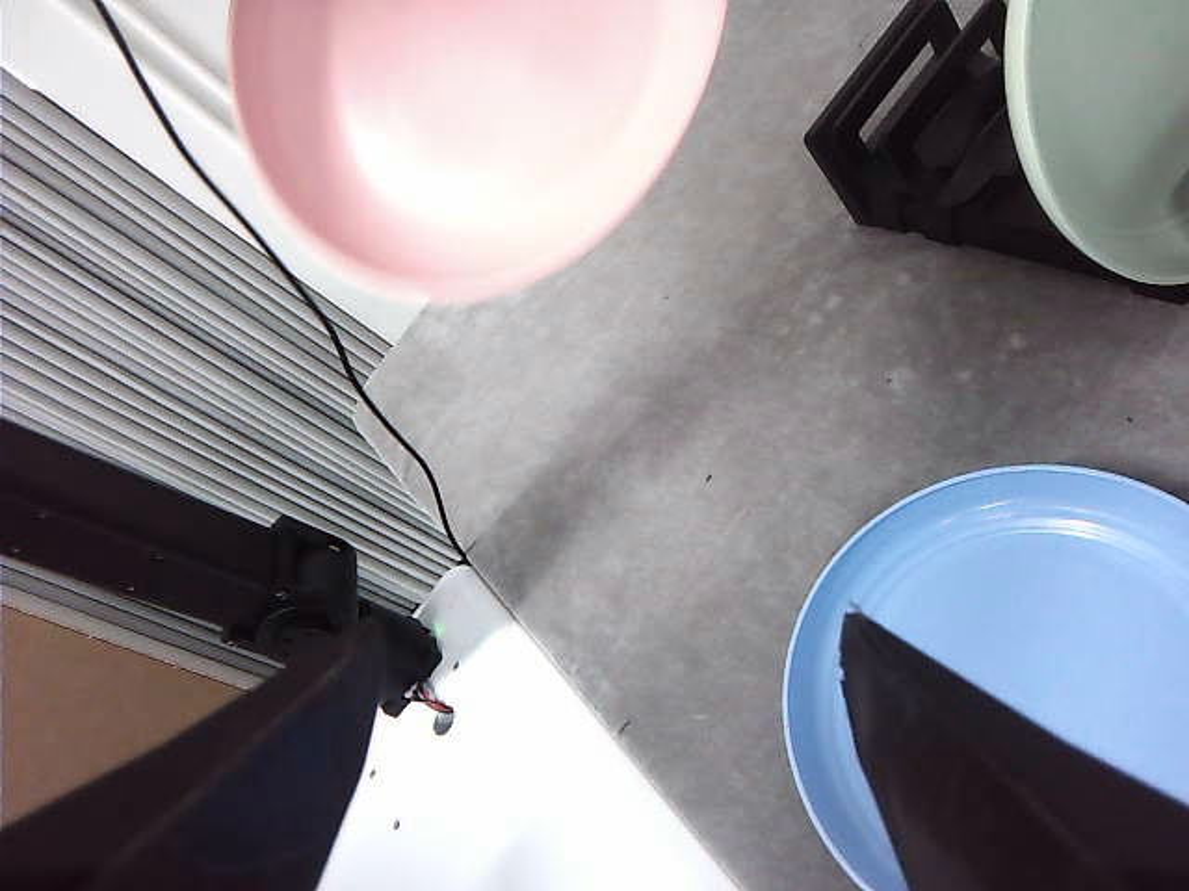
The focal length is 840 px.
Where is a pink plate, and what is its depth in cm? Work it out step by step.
Location: (467, 130)
Edge pixels: (251, 151), (673, 151)
Size in pixels = 673 − 251 = 422 px
Real size ≈ 15.7 cm
Distance from the camera = focal length × real size / size in pixels = 840 × 15.7 / 422 = 31.3 cm
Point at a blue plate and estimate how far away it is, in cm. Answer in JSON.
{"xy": [1004, 650], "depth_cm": 36.1}
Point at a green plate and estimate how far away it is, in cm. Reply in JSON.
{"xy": [1106, 130], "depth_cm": 34.6}
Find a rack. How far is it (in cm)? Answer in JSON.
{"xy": [929, 130], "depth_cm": 50.0}
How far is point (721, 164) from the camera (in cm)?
68.5
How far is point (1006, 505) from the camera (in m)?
0.38
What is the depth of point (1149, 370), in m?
0.39
